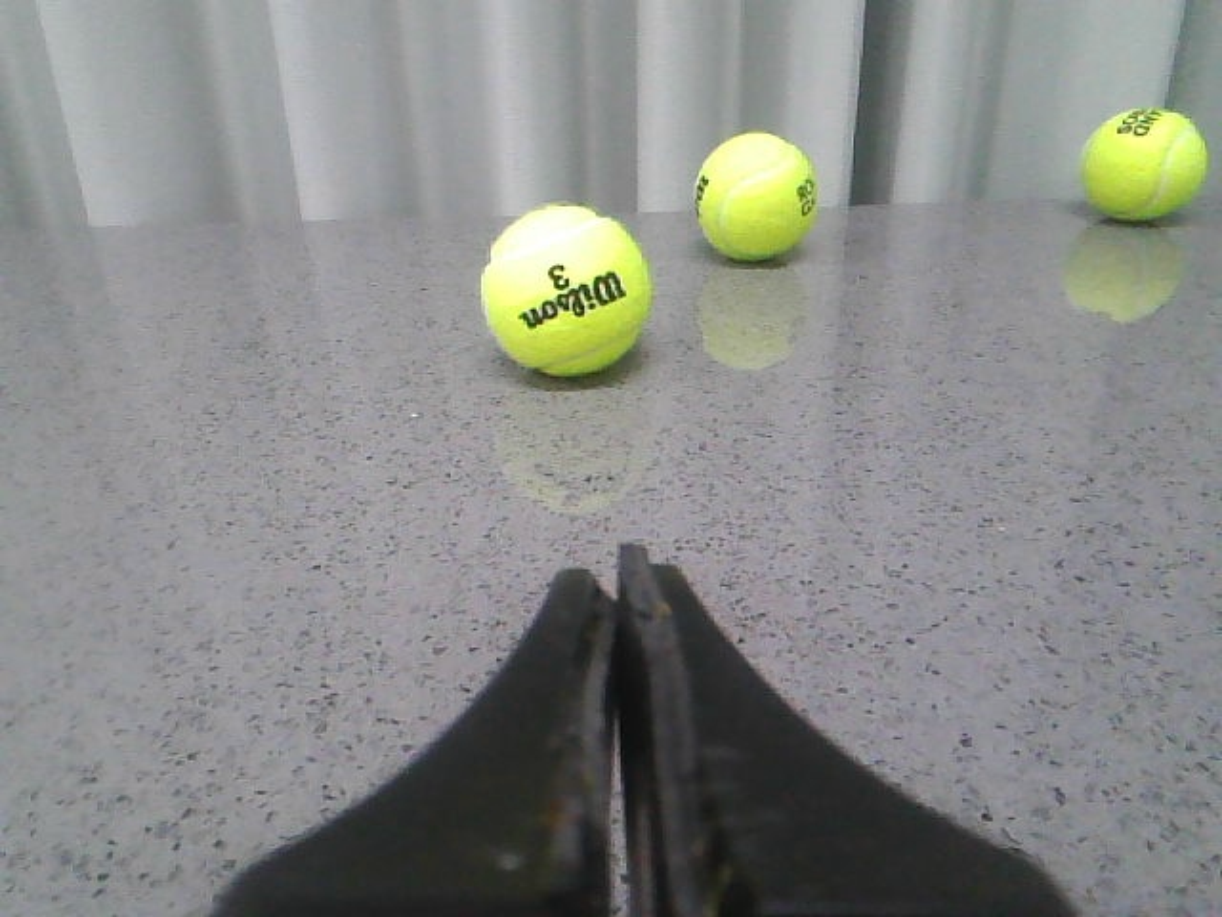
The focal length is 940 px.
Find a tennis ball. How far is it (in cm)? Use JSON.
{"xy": [566, 291], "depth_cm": 34.7}
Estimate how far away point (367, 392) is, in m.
0.379
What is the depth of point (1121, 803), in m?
0.184
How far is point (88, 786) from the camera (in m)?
0.196
